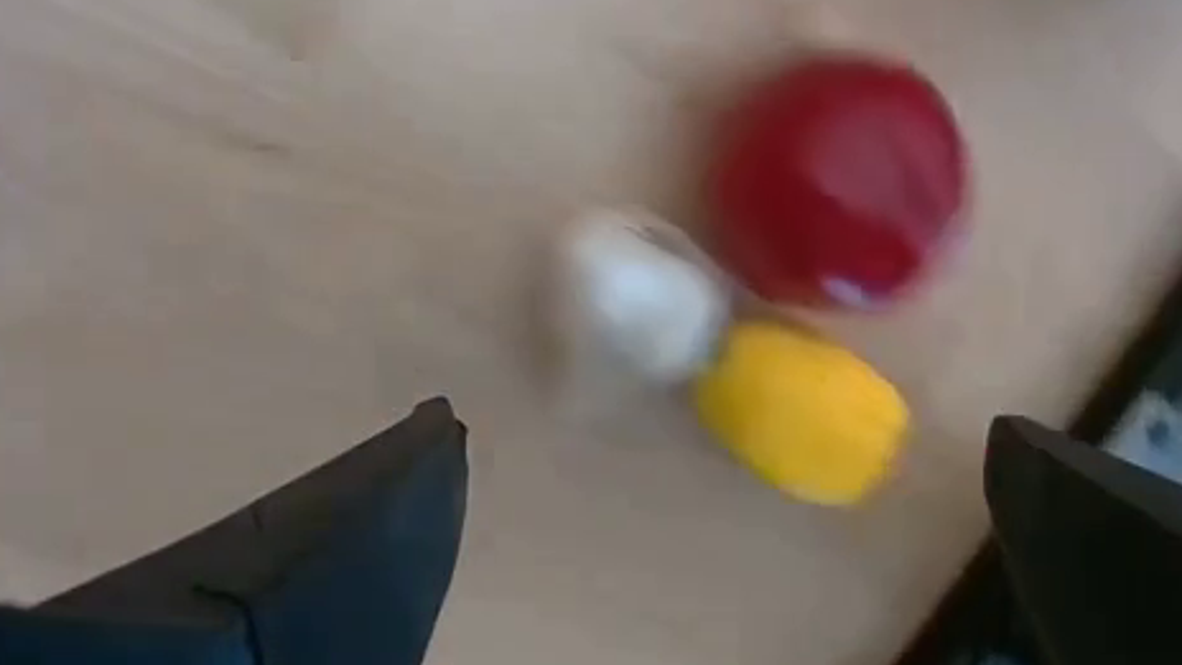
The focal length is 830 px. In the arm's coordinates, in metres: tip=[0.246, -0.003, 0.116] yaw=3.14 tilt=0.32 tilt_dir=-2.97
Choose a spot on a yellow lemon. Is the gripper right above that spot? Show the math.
Yellow lemon: at (806, 414)
Spot straight below the gripper: (578, 259)
Offset right in the picture ≈ 0.057 m
Offset up in the picture ≈ -0.044 m
Picture right, in the arm's axes = (cos(yaw), sin(yaw)) = (cos(3.14), sin(3.14)) = (-1.000, 0.002)
Picture up, in the arm's axes = (-sin(yaw), cos(yaw)) = (-0.002, -1.000)
Move = offset right × picture right + offset up × picture up = 0.057 × (-1.000, 0.002) + (-0.044) × (-0.002, -1.000) = (-0.057, 0.044) m
Goal = tip + move = (0.246, -0.003) + (-0.057, 0.044) = (0.189, 0.041) m
Length of the move = √((-0.057)² + 0.044²) = 0.072 m
Lined up (within 0.02 m)? 0.072 ≥ 0.02, so no
